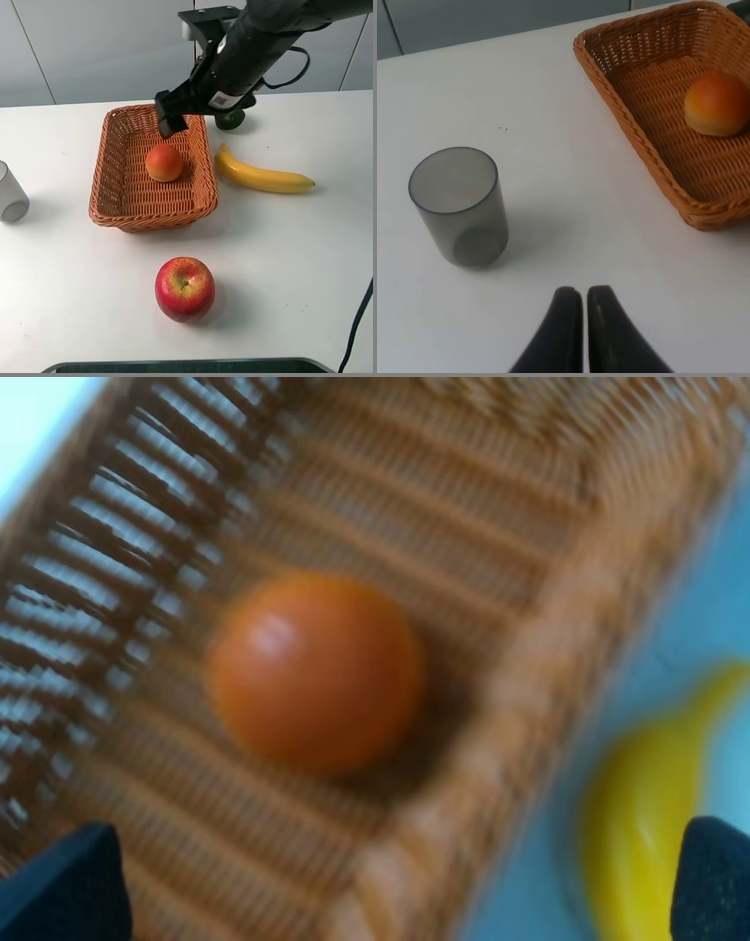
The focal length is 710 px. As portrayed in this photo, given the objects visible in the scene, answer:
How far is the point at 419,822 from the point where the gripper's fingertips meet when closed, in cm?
12.5

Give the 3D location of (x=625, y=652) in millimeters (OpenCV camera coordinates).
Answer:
(72, -2, 209)

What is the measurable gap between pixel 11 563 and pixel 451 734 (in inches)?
6.13

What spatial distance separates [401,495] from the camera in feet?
0.89

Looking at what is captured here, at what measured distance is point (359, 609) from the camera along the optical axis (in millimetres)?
229

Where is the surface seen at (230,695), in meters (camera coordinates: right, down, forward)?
(-0.047, 0.011, 0.230)

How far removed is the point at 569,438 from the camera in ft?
0.85

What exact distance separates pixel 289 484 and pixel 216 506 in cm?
2.9

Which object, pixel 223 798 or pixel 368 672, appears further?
pixel 223 798

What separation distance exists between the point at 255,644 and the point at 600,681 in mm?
105

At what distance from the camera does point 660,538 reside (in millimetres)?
214

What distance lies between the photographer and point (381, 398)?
0.911ft

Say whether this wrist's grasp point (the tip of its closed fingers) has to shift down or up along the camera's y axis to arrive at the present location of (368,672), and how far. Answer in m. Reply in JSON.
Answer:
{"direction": "up", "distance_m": 0.026}

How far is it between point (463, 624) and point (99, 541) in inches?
5.19

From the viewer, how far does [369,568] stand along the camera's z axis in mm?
269

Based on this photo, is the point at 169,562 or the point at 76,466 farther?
the point at 169,562

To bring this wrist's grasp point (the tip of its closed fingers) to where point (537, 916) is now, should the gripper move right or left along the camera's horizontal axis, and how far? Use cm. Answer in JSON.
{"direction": "right", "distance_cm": 5.3}

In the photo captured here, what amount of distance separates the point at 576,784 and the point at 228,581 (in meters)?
0.15

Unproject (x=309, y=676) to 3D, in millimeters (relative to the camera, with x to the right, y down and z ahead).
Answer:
(-21, 5, 220)

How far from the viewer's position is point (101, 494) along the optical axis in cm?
24.5

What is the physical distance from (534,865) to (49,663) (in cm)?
18.5

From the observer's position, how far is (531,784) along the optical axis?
209 mm

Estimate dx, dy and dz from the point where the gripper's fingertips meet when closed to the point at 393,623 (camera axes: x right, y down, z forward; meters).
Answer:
(0.003, -0.042, 0.115)

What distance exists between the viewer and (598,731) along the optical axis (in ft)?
0.84
